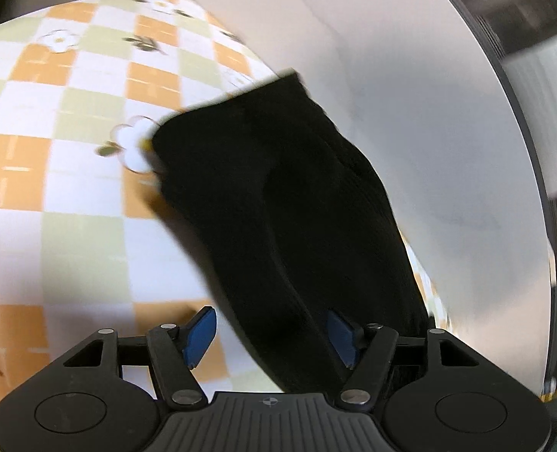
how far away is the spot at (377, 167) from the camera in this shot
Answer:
39.0 cm.
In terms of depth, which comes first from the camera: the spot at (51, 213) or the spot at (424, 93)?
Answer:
The spot at (51, 213).
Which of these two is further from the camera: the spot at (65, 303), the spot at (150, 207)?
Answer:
The spot at (150, 207).
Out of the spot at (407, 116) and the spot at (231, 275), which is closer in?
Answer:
The spot at (231, 275).
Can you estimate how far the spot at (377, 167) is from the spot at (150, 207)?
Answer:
32.7 cm.
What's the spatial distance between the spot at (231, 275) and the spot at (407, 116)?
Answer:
31.7 cm.
